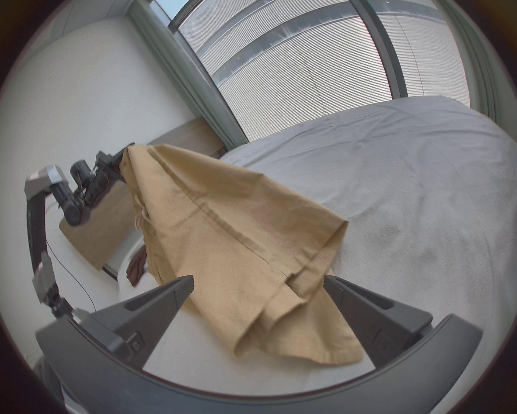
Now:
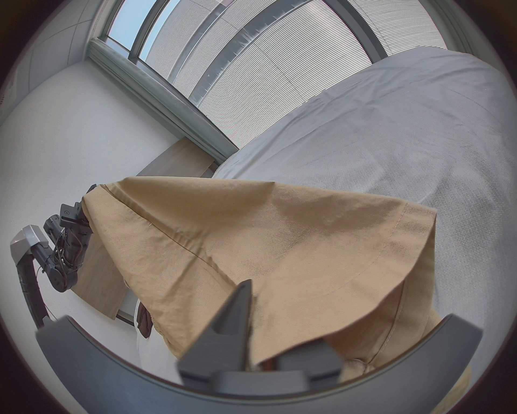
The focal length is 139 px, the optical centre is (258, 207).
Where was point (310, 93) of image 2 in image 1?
[327, 109]
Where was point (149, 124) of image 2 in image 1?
[171, 96]
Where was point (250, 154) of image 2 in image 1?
[257, 151]
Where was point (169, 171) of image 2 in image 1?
[180, 145]
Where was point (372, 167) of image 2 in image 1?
[333, 190]
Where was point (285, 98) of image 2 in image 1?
[303, 107]
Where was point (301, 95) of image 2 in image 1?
[318, 108]
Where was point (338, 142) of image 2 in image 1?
[322, 165]
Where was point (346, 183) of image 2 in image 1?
[313, 196]
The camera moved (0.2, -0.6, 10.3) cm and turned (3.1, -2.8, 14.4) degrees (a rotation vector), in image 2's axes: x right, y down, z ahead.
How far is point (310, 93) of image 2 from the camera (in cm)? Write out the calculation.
Same point in image 1: (327, 109)
Lens distortion: too large to triangulate
Depth by eye ≈ 80.4 cm
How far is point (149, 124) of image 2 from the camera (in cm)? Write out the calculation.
Same point in image 1: (171, 96)
Lens distortion: too large to triangulate
Depth by eye ≈ 100.5 cm
